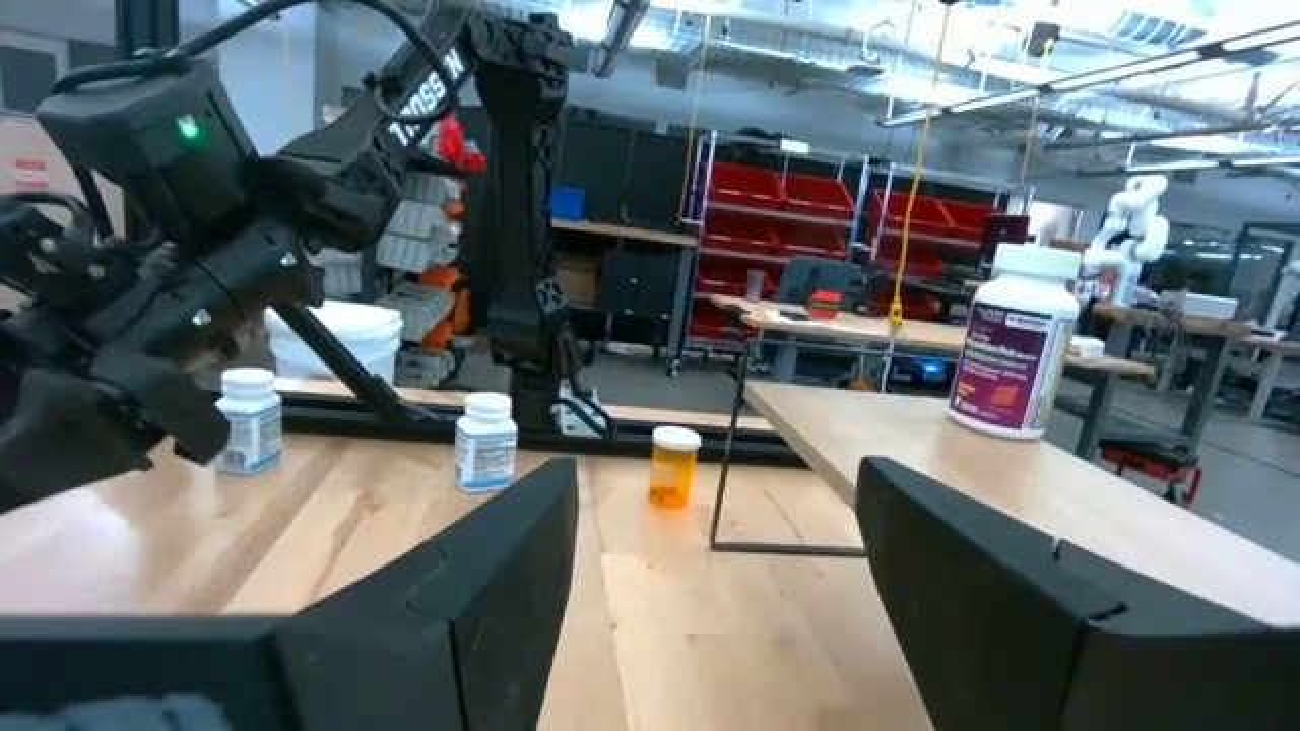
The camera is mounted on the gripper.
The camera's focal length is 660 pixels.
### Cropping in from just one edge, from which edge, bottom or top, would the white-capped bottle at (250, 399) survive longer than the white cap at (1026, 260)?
top

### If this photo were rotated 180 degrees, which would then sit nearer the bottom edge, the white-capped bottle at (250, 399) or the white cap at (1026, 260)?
the white cap

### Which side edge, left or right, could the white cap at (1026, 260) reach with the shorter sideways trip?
right

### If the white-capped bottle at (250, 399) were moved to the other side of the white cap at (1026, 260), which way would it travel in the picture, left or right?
right

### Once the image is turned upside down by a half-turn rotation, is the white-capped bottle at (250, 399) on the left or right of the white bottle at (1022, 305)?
right

